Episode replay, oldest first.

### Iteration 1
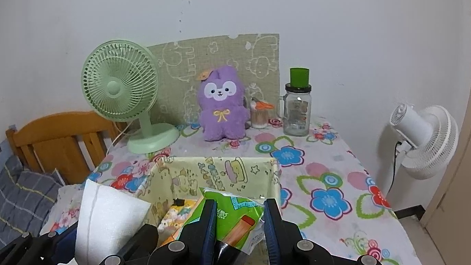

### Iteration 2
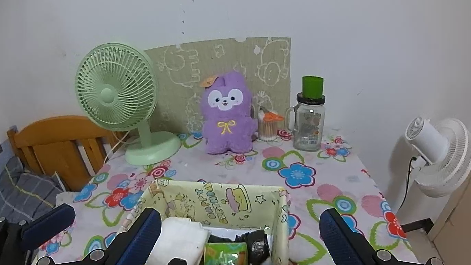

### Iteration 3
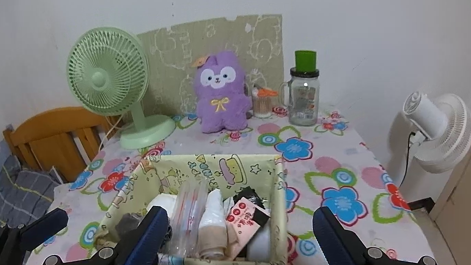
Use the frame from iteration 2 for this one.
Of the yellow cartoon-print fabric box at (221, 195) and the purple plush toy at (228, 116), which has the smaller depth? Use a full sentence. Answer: In the depth comparison of the yellow cartoon-print fabric box at (221, 195) and the purple plush toy at (228, 116), the closer one is the yellow cartoon-print fabric box.
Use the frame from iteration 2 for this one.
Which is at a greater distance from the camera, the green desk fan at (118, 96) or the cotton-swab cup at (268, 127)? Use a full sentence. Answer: Between the green desk fan at (118, 96) and the cotton-swab cup at (268, 127), the more distant from the lens is the cotton-swab cup.
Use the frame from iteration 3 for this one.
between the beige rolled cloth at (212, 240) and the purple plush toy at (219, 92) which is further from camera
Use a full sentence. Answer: Comparing the beige rolled cloth at (212, 240) with the purple plush toy at (219, 92), the object at greater depth is the purple plush toy.
